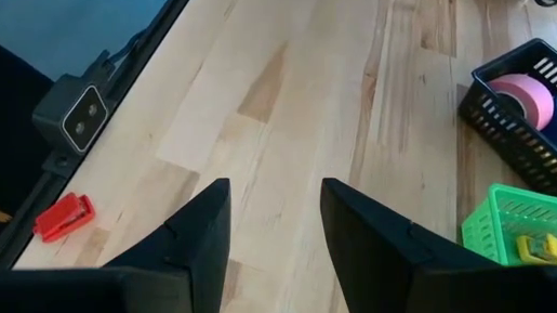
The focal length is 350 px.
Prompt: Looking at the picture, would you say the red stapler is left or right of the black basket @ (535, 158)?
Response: Left

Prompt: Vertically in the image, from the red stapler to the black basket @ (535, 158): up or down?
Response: Up

